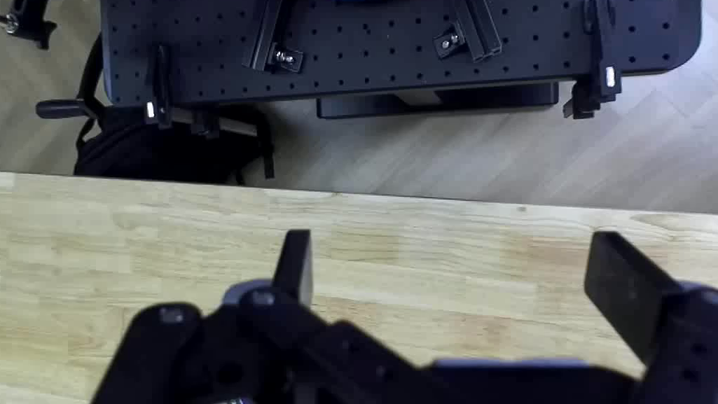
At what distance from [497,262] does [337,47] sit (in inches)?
12.53

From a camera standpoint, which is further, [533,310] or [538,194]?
[538,194]

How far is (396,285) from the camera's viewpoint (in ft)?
2.160

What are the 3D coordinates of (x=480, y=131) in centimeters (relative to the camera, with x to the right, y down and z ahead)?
(32.0, -18.5, 135.4)

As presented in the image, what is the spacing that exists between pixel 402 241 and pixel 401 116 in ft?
2.577

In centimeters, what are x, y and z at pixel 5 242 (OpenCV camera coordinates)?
(-56.1, 6.4, 81.5)

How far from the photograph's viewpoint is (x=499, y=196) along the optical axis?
4.437 feet

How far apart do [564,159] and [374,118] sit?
0.505 m

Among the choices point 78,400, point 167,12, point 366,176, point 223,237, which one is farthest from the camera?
point 366,176

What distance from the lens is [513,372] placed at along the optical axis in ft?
0.314

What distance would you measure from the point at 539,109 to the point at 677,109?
0.319 m

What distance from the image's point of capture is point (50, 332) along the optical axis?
80.4cm

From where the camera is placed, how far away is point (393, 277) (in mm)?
658

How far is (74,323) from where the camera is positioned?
0.791m

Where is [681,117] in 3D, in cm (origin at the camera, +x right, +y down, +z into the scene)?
(77.7, -20.3, 123.8)

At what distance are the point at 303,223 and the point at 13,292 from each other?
0.505 metres

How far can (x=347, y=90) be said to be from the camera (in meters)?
0.590

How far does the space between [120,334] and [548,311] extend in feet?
1.988

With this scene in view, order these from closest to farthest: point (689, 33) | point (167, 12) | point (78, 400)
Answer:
point (689, 33), point (167, 12), point (78, 400)

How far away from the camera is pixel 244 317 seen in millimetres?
110

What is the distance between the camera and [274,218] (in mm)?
696

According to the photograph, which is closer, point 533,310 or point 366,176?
point 533,310
